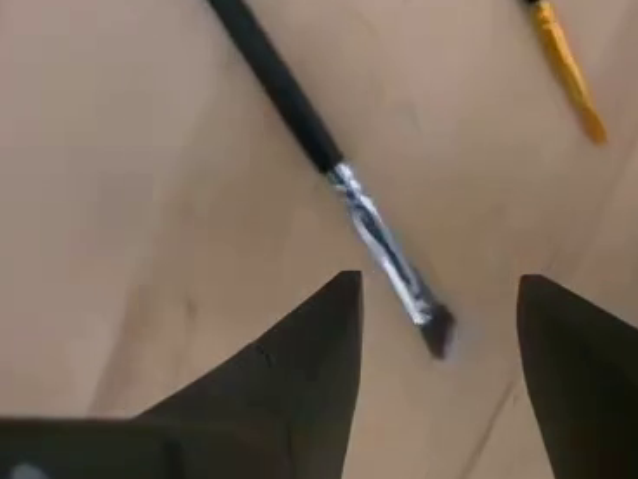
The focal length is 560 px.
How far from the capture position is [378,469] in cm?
13.9

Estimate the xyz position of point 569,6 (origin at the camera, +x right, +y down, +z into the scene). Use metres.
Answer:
(0.054, -0.051, 0.115)

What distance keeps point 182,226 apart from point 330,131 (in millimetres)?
37

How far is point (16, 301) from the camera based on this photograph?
0.127 metres

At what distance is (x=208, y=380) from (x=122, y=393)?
0.247 ft

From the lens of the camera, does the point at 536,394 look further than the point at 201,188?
No

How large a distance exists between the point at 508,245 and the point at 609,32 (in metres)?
0.052

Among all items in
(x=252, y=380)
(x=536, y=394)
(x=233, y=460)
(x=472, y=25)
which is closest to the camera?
(x=233, y=460)

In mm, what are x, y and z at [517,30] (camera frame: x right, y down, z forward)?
(43, -45, 116)

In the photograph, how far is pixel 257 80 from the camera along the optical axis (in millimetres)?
117

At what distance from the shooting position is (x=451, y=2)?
4.51 inches

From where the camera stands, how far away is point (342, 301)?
0.090 m

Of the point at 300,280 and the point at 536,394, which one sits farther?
the point at 300,280

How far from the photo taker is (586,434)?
0.239ft

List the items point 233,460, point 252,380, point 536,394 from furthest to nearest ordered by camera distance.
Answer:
1. point 536,394
2. point 252,380
3. point 233,460

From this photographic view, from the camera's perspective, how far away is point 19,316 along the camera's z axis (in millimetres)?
128

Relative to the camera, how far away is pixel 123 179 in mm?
122

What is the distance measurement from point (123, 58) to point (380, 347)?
82 millimetres

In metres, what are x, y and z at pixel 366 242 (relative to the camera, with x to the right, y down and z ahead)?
(0.011, 0.001, 0.125)

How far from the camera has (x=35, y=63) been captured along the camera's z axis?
11.7 cm

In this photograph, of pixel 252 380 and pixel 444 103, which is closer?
pixel 252 380

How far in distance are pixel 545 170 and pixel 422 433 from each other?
7.0cm

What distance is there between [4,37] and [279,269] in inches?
2.72
